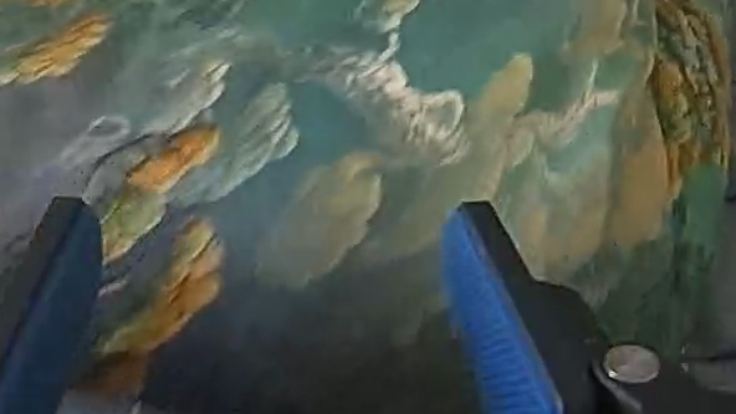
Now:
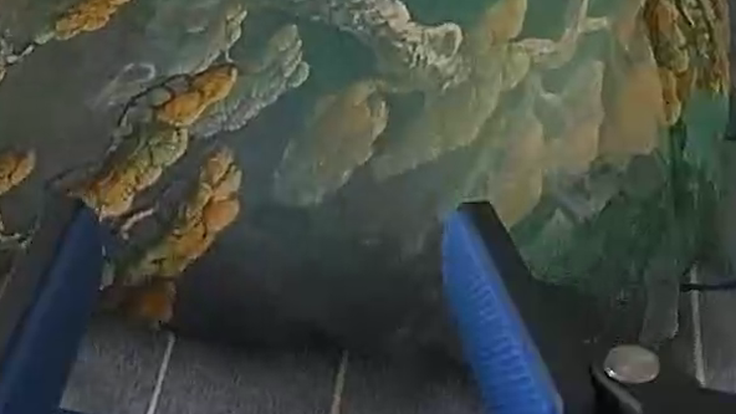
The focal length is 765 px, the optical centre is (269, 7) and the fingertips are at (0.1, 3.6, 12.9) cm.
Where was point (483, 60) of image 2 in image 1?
[484, 134]
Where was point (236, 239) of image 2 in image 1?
[215, 316]
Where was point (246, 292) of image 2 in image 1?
[225, 366]
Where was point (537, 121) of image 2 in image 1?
[542, 204]
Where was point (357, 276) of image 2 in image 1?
[342, 357]
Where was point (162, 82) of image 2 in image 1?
[135, 141]
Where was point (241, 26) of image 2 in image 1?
[223, 82]
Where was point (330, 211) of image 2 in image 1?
[317, 297]
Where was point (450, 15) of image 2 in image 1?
[451, 82]
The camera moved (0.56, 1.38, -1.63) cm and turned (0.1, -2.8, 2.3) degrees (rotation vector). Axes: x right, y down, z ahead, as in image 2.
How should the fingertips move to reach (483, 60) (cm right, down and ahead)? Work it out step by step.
Same point in image 1: (484, 134)
Lens distortion: small
Corrected for the turn = (484, 134) rotated by (-0.1, 2.8, -2.3) degrees = (530, 128)
Parallax in y = 128 - 60 = 68 px
Pixels from centre = 128 - 7 = 121 px
Depth = (focal length * move down - pixels from centre * move ahead) / parallax = (765 * 1.38 - 121 * (-1.63)) / 68 = (1055.7 - (-197.23)) / 68 = 1252.93 / 68 = 18.4 cm
Right of the camera = (x - centre x) * depth / focal length = (483 - 269) * 18.4 / 765 = 5.1 cm
Down from the camera = (y - centre y) * depth / focal length = (60 - 7) * 18.4 / 765 = 1.3 cm
From the fingertips = (right, down, depth) - fingertips = (5.1, 1.3, 18.4) - (0.1, 3.6, 12.9) = (5.0, -2.3, 5.5) cm
Between the fingers? no
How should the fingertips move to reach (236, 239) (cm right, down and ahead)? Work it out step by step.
Same point in image 1: (215, 316)
Lens distortion: too large to triangulate
Depth ~ 17.4 cm
Right of the camera ~ -0.8 cm
Down from the camera ~ 5.5 cm
From the fingertips = (right, down, depth) - fingertips = (-0.8, 5.5, 17.4) - (0.1, 3.6, 12.9) = (-0.9, 1.9, 4.5) cm
Between the fingers? no
